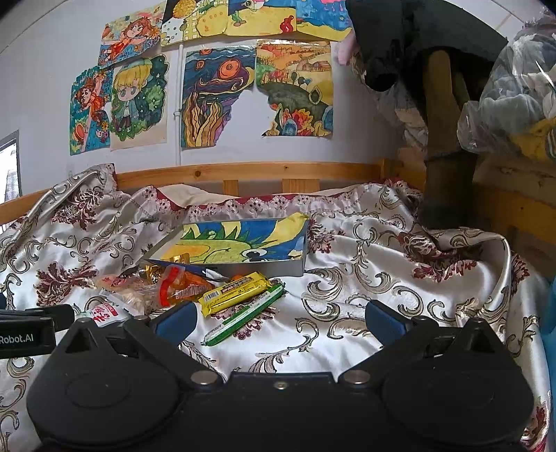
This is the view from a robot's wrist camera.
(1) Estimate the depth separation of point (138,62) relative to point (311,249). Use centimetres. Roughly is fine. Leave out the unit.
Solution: 16
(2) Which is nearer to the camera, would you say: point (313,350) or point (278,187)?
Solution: point (313,350)
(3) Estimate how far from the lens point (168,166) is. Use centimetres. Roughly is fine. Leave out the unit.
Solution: 85
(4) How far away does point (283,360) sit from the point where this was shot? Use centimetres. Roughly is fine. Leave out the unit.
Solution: 28
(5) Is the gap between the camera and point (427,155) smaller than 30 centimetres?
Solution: no
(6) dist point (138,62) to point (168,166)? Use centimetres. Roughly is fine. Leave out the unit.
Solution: 46
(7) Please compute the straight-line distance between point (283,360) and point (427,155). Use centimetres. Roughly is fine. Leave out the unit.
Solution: 41
